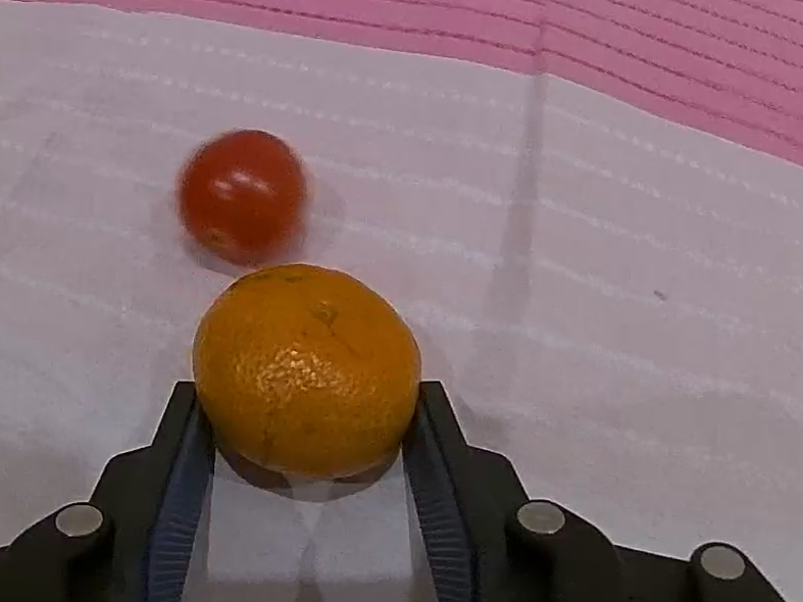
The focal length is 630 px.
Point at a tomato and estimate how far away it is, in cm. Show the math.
Pixel: (240, 180)
Endpoints: (179, 196), (306, 196)
Apparent size = 306 - 179 = 127 px
Actual size ~ 2.9 cm
Distance from the camera = focal length * actual size / apparent size = 630 * 2.9 / 127 = 14.4 cm
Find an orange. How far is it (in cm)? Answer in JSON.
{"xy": [302, 359], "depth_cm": 10.4}
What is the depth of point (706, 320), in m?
0.139
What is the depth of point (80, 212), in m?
0.164
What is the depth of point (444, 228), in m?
0.159
